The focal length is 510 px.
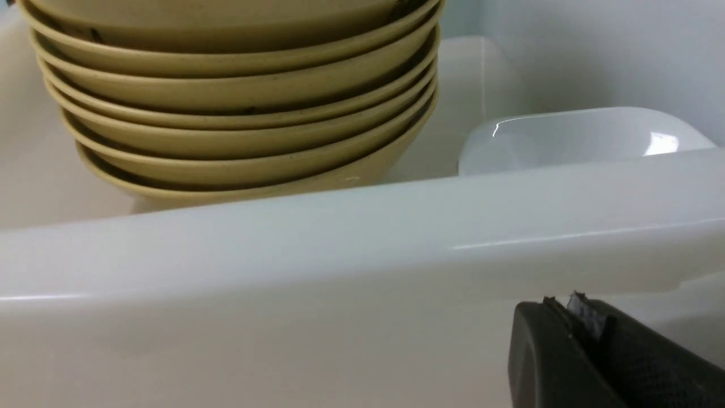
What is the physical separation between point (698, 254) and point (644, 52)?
0.229m

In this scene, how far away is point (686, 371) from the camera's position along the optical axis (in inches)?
3.38

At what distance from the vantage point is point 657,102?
30.4cm

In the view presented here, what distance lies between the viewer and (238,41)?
196mm

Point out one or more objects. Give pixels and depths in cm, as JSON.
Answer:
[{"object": "bowls", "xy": [238, 102], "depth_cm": 20.8}]

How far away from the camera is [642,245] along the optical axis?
127mm

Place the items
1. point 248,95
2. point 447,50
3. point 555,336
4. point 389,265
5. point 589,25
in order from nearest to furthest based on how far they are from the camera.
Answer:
point 555,336, point 389,265, point 248,95, point 589,25, point 447,50

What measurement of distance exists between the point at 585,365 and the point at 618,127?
0.225 m

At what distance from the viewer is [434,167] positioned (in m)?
0.391

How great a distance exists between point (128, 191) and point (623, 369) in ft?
0.721

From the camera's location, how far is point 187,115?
212 millimetres

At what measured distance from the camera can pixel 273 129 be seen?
8.47 inches

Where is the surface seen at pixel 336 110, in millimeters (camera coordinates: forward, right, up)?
(222, -12, 43)

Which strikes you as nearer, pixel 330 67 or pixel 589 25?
pixel 330 67

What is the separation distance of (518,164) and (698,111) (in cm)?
10.1

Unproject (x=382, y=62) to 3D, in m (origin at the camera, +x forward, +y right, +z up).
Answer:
(0.226, 0.008, 0.065)

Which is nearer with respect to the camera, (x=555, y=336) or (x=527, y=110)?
(x=555, y=336)

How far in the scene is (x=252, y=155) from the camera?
0.223 m
